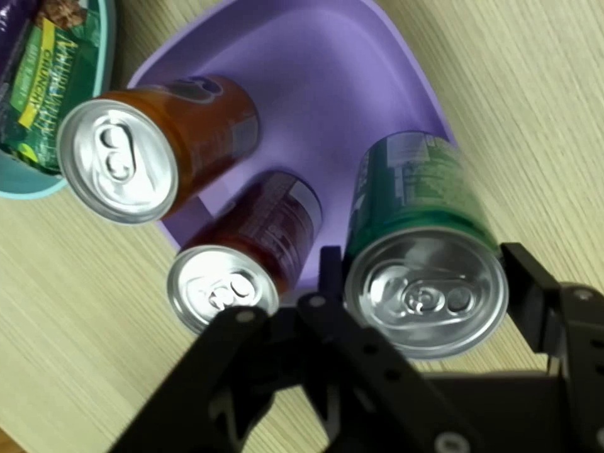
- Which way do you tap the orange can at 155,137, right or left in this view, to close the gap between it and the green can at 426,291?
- right
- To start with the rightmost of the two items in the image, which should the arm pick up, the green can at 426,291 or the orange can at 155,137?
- the green can
